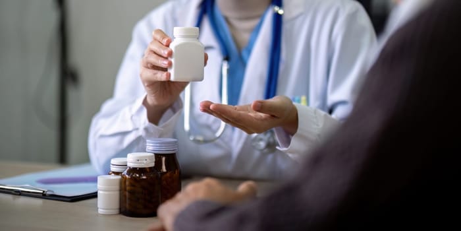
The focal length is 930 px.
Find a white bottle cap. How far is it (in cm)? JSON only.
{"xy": [162, 145], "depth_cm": 153.5}
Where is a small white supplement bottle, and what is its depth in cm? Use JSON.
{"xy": [186, 55], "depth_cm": 152.8}
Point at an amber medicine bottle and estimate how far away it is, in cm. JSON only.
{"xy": [140, 186], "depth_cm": 149.7}
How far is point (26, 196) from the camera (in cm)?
166.6
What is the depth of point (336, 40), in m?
1.968
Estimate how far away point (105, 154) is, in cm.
186.2
